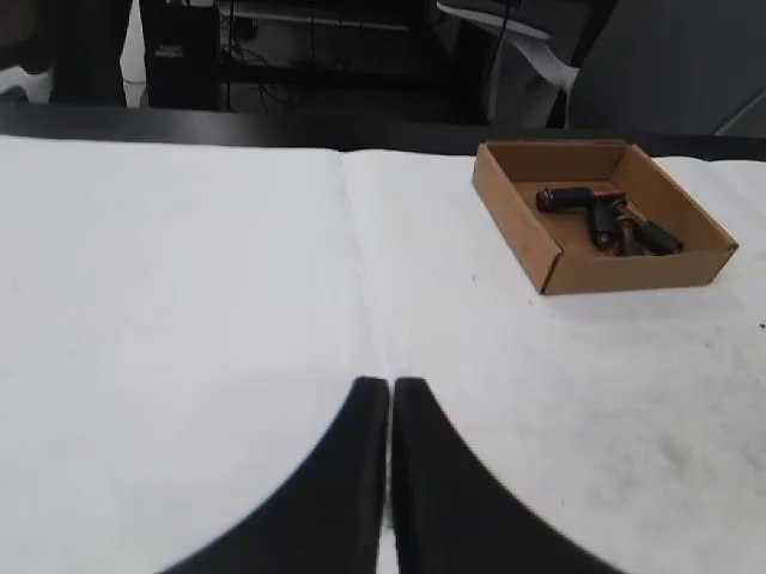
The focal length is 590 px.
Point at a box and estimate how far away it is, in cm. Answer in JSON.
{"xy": [552, 245], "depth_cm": 40.6}
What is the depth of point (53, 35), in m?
1.380
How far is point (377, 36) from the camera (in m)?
2.629
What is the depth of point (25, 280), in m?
0.365
